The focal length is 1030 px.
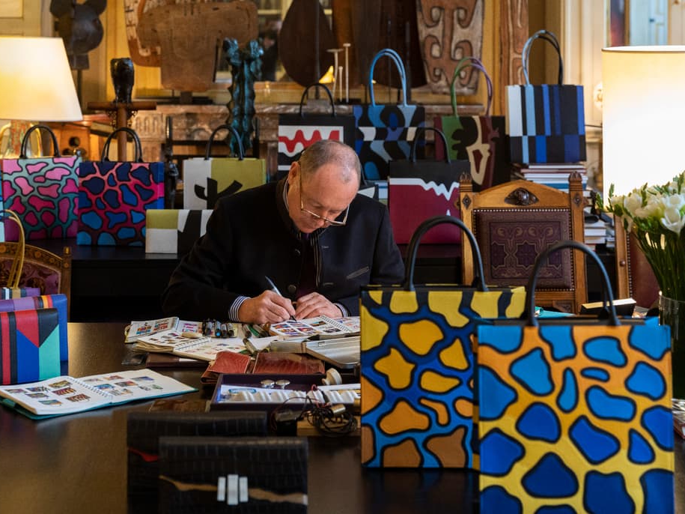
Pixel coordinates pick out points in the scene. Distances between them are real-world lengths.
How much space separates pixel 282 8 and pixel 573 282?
15.8ft

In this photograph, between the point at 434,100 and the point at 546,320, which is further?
the point at 434,100

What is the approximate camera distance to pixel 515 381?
3.93ft

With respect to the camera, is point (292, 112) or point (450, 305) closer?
point (450, 305)

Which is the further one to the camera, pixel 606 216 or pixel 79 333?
pixel 606 216

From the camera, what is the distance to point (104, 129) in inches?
293

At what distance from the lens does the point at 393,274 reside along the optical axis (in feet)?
10.3

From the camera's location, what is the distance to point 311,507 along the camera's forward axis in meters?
1.26

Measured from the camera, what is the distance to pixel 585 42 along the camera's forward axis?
7.42 meters

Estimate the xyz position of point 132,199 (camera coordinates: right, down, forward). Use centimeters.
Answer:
(-87, -24, 427)

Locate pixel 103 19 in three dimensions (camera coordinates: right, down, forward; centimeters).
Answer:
(-177, -176, 760)

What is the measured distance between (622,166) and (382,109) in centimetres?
226

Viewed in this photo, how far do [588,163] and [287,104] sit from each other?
218 centimetres

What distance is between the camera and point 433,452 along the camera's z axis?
140 cm

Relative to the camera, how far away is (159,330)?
228 centimetres

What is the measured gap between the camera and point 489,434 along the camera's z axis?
3.94ft

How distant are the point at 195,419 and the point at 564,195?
2.39 meters

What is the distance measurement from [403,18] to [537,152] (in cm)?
325

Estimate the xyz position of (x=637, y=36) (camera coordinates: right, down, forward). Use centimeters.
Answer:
(210, -157, 741)

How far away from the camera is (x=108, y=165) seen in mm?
4268

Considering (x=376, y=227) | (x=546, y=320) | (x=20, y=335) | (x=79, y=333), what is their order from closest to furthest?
1. (x=546, y=320)
2. (x=20, y=335)
3. (x=79, y=333)
4. (x=376, y=227)

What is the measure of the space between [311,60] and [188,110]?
3.21 feet

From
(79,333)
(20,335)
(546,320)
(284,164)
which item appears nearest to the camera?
(546,320)
